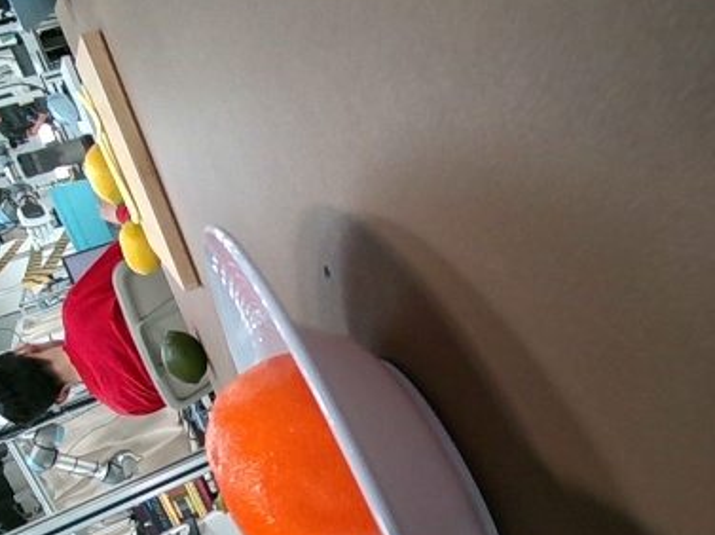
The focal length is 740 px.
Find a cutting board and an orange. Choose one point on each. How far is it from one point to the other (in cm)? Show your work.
Cutting board: pixel (97, 71), depth ≈ 63.2 cm
Orange: pixel (287, 482), depth ≈ 18.6 cm
Gap in the image plane ≈ 38.0 cm
Depth gap = 63.2 − 18.6 = 44.6 cm
Distance = √(gap in the image plane² + depth gap²) = √(38.0² + 44.6²) = 58.6 cm
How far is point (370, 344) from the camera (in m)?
0.241
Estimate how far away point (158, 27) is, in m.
0.370
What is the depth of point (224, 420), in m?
0.199
